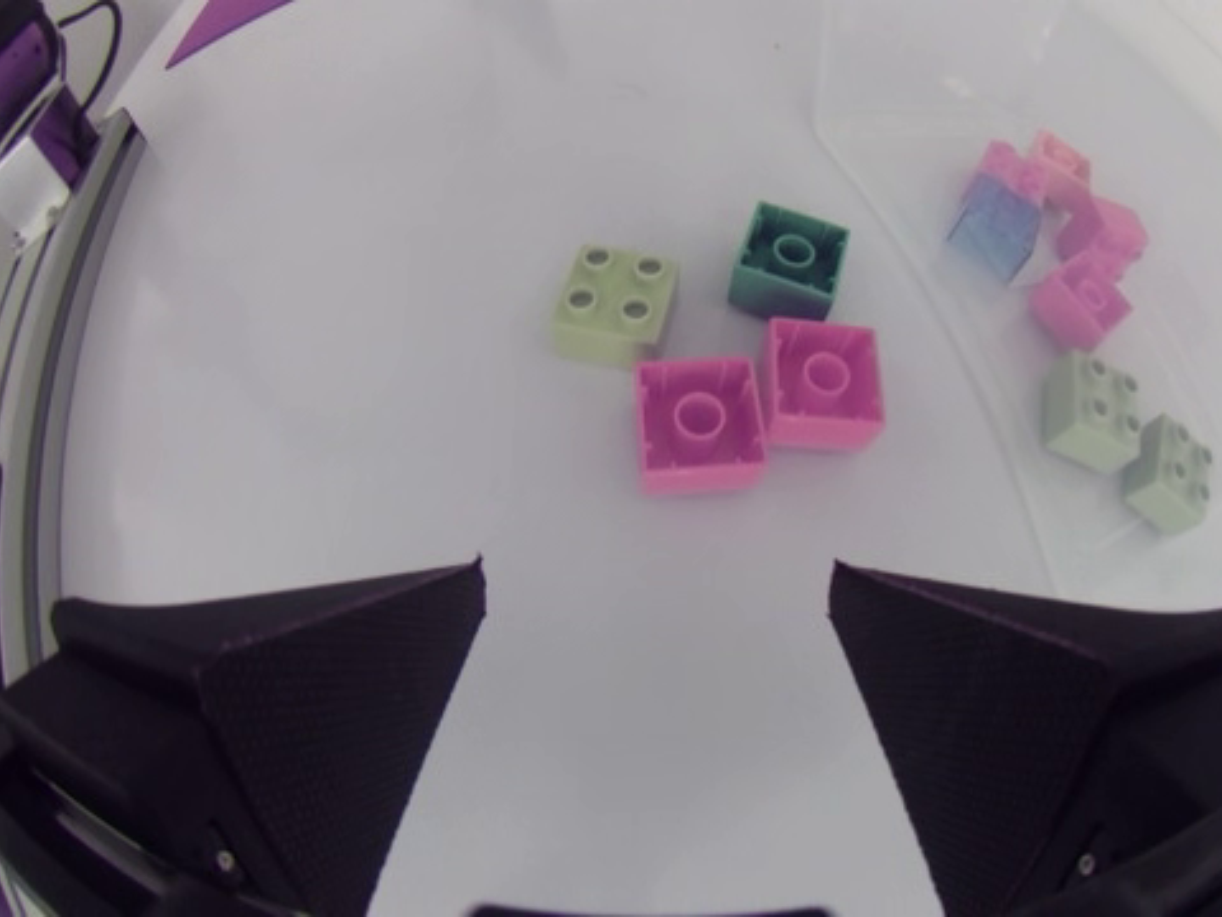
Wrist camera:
Query: What's the actual width across the pink brick at x=701, y=444?
Result: Approx. 3.1 centimetres
Query: open gripper how much for the lime green brick at x=612, y=317?
Result: Approx. 3.0 centimetres
Query: Measure the lime green brick at x=612, y=317 to the pink brick at x=701, y=444, straight line.
Result: Approx. 4.6 centimetres
Query: Depth estimate for the lime green brick at x=612, y=317, please.
Result: Approx. 16.1 centimetres
